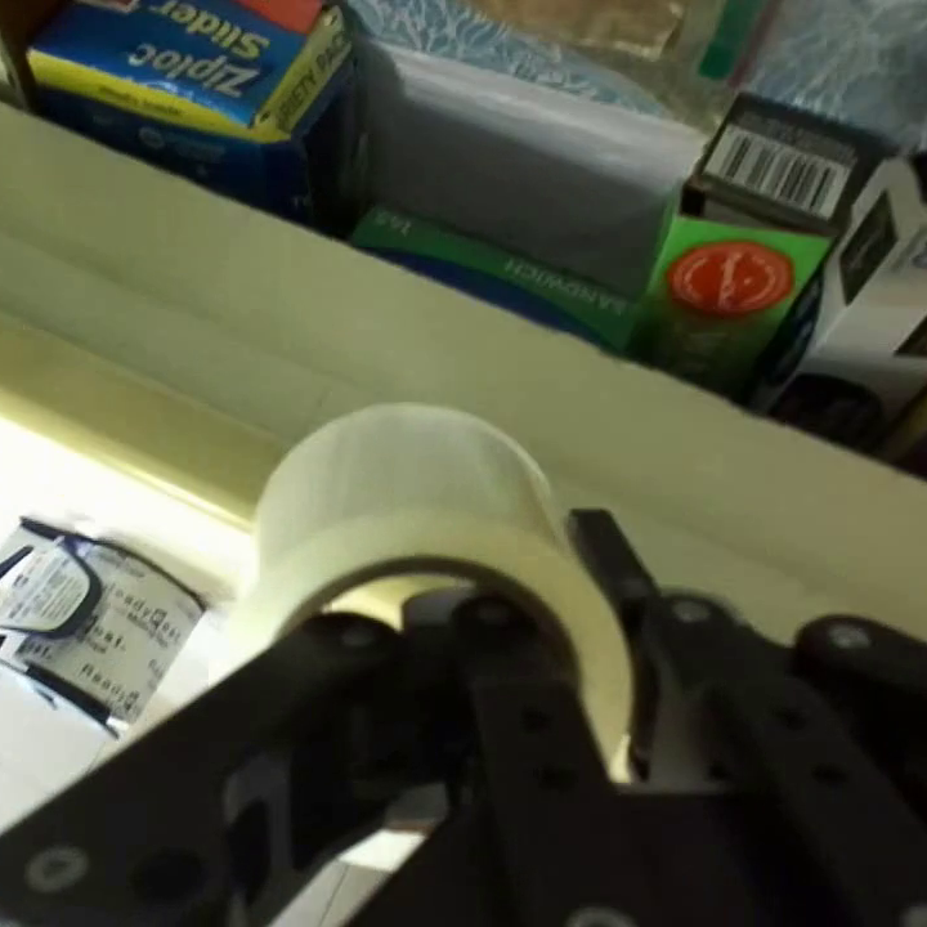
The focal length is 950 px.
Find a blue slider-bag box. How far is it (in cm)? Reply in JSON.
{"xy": [195, 85], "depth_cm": 32.2}
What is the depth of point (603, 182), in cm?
34.6
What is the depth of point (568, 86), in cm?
32.3
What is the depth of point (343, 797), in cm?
12.3
